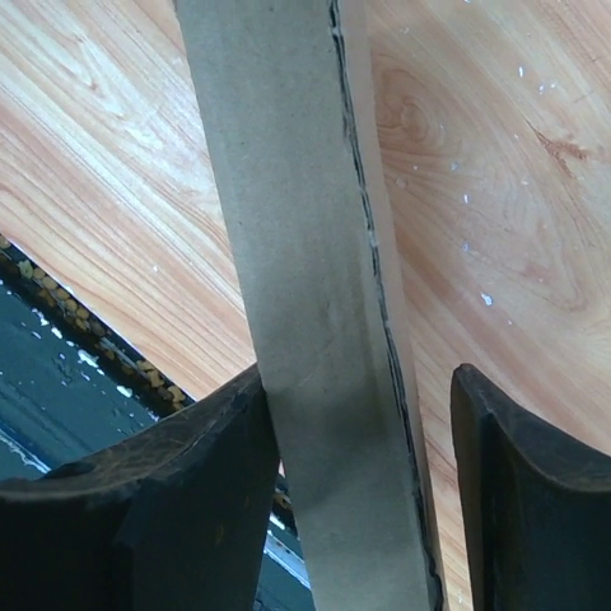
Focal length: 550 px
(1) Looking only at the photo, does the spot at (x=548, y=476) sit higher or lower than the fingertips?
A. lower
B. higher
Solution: A
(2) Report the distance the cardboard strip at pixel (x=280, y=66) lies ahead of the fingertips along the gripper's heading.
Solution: 0.5 inches
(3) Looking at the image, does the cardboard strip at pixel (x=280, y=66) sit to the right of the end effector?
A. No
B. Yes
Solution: A
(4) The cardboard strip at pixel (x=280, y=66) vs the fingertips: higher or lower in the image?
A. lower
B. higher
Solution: B
